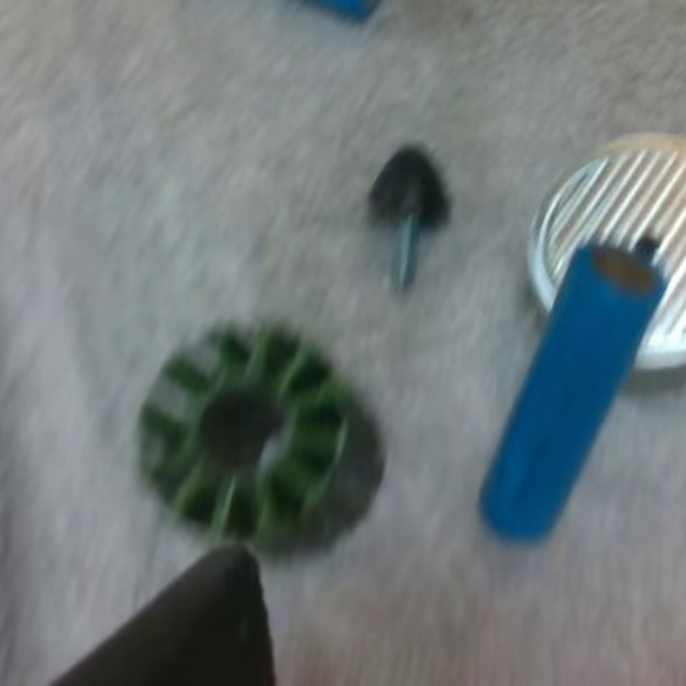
Okay, the round silver disc at (668, 190) versus the blue cylinder at (610, 294): which one's closer to the camera? Answer: The blue cylinder.
